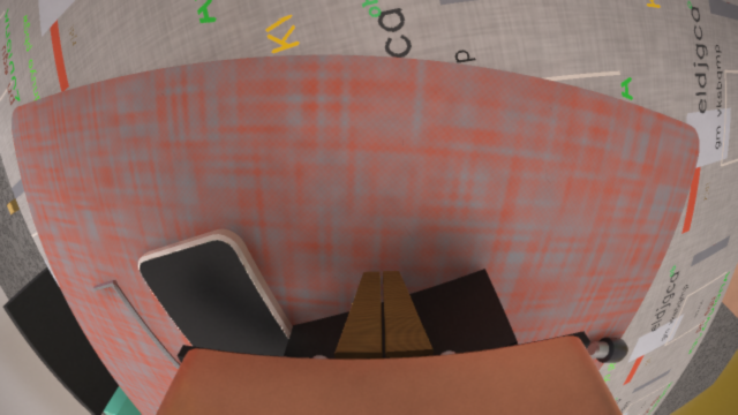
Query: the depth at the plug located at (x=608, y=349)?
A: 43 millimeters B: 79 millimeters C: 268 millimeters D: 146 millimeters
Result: D
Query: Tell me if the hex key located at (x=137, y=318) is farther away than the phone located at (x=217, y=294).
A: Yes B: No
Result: A
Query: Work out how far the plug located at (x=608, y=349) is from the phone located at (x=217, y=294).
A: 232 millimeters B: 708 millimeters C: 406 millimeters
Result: A
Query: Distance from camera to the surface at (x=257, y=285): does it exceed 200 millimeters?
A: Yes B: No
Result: B
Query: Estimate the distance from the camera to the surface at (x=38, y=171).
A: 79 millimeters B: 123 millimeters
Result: B
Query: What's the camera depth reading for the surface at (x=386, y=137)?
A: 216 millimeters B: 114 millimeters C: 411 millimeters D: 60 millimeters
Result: B
